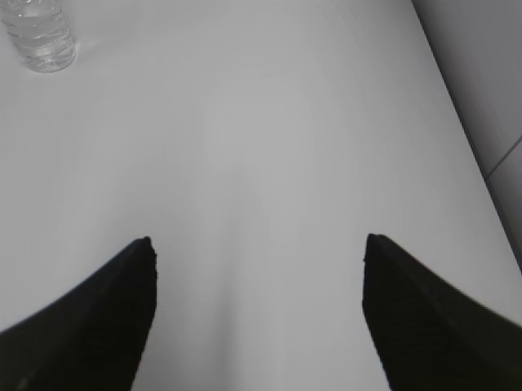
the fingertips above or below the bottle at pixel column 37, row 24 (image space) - Below
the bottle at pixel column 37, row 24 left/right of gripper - Left
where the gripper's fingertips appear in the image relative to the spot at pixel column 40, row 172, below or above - Below
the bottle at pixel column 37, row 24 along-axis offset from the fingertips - 37.7 cm
